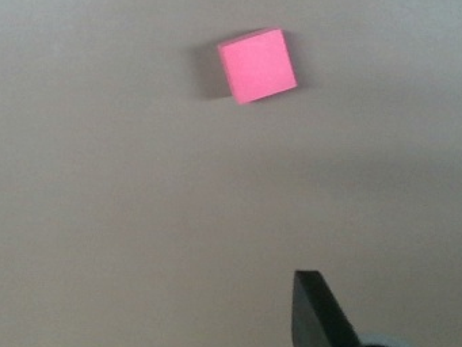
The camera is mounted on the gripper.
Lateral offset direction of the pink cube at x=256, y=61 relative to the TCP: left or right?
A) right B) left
A) right

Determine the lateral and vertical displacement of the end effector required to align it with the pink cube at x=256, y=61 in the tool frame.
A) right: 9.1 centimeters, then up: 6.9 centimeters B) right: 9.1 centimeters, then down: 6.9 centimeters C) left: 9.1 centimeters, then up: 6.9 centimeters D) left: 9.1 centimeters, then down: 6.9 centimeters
A) right: 9.1 centimeters, then up: 6.9 centimeters

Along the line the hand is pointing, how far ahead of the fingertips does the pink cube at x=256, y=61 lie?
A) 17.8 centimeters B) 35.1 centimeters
B) 35.1 centimeters

